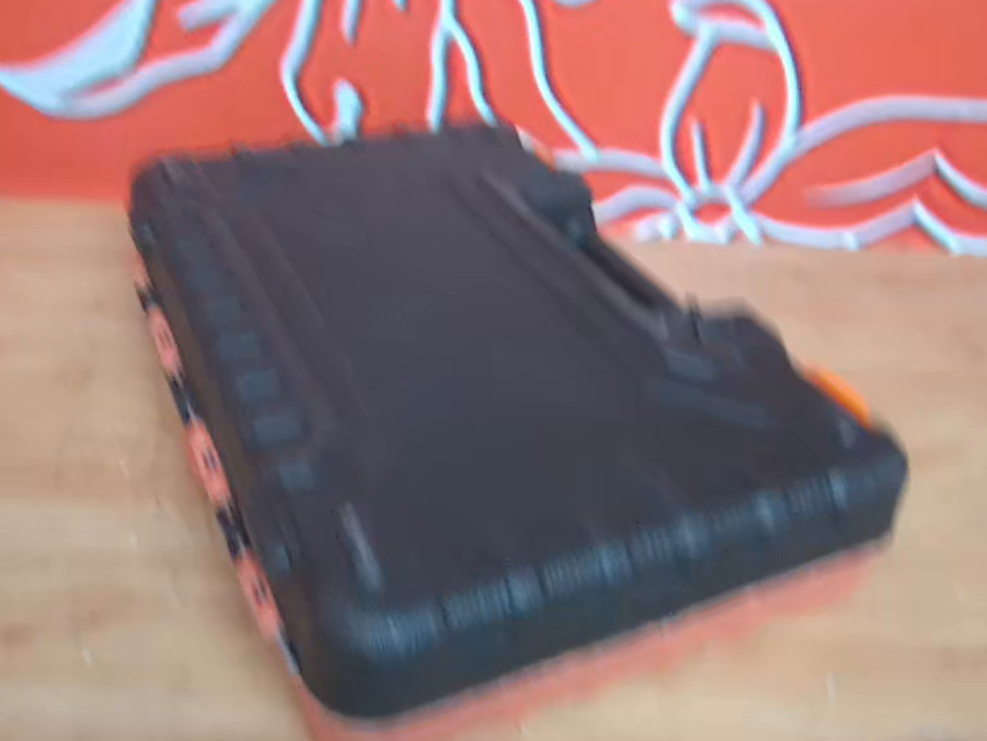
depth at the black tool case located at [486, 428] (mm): 253
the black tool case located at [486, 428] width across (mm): 181
